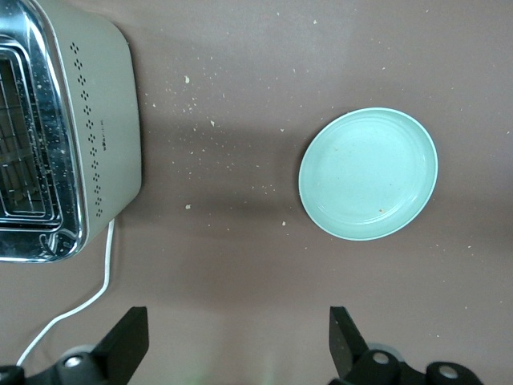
Check the distance from my fingertips to the crumb-dotted blue plate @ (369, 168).
Answer:
roughly 35.8 cm
to get to the toaster, which way does the gripper go and how far on each axis
Answer:
left by 15.4 cm, then up by 10.5 cm, then forward by 11.2 cm
